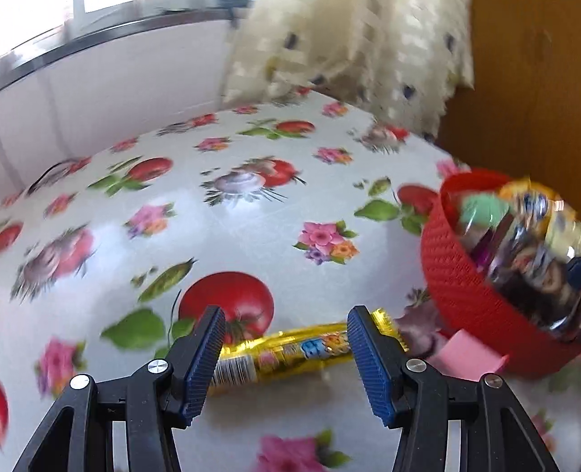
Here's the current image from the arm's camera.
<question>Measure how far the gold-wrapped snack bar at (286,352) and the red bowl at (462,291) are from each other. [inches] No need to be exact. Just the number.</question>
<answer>5</answer>
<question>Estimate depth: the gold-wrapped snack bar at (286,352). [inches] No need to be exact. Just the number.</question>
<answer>6</answer>
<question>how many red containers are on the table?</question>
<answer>just one</answer>
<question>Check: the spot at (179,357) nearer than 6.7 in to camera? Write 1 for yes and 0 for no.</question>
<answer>1</answer>
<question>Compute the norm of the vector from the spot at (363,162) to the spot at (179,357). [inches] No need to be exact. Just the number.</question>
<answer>13</answer>
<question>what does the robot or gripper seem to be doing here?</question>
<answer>picking up a wrapped bar</answer>
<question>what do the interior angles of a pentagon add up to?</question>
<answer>they add up to 540 degrees.</answer>
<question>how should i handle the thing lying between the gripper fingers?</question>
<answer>grip it lightly across its narrow side so you don't crush what's inside the wrapper.</answer>
